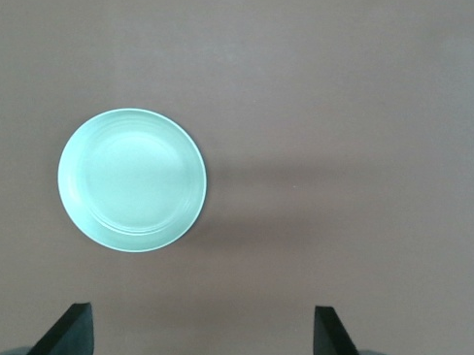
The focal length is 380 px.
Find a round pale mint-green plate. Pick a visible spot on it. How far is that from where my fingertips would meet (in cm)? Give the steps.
Where the fingertips would meet: pixel (206, 313), depth ~ 16.4 cm
Round pale mint-green plate: pixel (130, 166), depth ~ 52.3 cm
Forward = object depth - fingertip depth = 52.3 - 16.4 = 35.9 cm
Right of the fingertips ~ -13.0 cm
Down from the fingertips ~ -7.5 cm
Distance = sqrt(forward**2 + right**2 + down**2) = sqrt(35.9**2 + (-13.0)**2 + (-7.5)**2) = 38.9 cm
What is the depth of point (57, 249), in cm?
54.8
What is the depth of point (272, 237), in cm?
55.1
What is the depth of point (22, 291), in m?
0.559
